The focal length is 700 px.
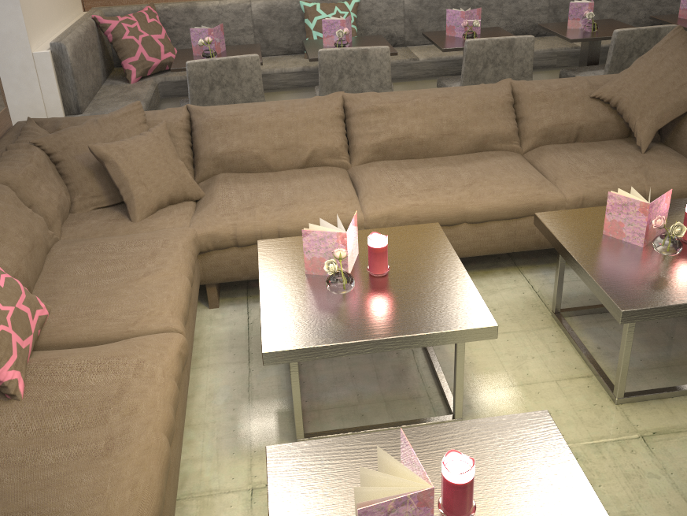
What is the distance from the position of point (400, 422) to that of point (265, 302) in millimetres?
563

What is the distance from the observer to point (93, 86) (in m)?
4.02

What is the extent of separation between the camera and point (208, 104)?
3570 mm

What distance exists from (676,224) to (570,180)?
70 cm

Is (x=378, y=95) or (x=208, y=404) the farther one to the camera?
(x=378, y=95)

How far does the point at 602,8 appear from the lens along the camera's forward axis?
16.1 ft

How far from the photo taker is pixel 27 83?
3.60 m

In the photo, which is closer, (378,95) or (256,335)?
(256,335)

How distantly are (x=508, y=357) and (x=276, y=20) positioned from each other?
3.11 meters

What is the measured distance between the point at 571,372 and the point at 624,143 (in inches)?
50.3

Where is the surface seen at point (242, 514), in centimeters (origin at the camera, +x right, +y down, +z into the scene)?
(-27, 70, 195)

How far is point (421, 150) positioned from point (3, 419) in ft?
6.53

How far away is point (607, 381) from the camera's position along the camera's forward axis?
232 centimetres

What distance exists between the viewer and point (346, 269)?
220 cm

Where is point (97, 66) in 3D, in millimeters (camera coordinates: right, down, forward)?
(-1496, -1161, 4155)

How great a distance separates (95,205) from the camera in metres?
2.77

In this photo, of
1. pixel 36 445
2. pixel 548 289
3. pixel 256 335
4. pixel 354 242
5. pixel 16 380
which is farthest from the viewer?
pixel 548 289

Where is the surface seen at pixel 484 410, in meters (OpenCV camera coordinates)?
(0.45, 0.48, 2.26)

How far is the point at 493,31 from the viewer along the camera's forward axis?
4267 millimetres

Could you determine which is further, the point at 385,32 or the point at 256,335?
the point at 385,32

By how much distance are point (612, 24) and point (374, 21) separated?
5.11ft

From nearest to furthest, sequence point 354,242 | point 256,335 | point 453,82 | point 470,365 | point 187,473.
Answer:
point 187,473, point 354,242, point 470,365, point 256,335, point 453,82

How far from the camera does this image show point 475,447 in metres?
1.56
